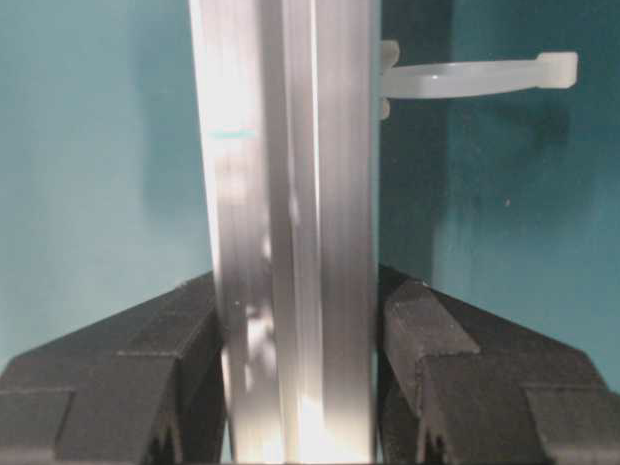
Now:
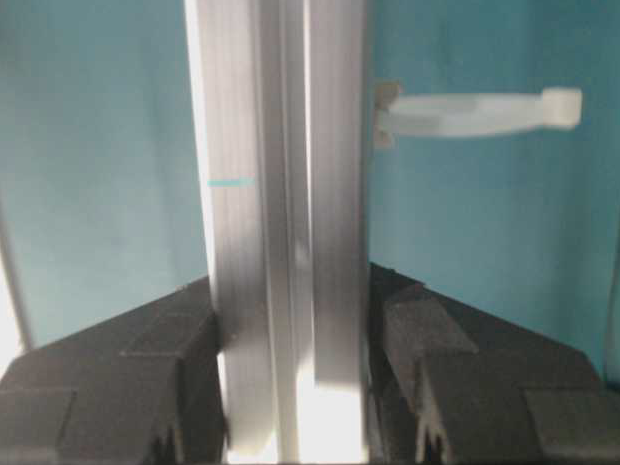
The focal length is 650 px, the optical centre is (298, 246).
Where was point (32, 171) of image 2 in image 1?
out of view
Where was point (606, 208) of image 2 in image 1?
out of view
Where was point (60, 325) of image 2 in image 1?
out of view
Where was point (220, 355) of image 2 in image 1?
moved
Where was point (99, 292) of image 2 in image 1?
out of view
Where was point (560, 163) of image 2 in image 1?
out of view
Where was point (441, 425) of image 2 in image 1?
on the gripper
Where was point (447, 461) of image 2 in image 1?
on the gripper
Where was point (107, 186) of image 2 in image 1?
out of view
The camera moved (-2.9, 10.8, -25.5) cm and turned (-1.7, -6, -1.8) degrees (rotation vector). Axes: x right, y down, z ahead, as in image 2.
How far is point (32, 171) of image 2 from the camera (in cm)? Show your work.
In image 1: out of view, so can't triangulate
Estimated depth ~ 49.1 cm
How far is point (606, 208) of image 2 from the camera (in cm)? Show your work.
In image 1: out of view, so can't triangulate
Estimated depth ~ 45.6 cm
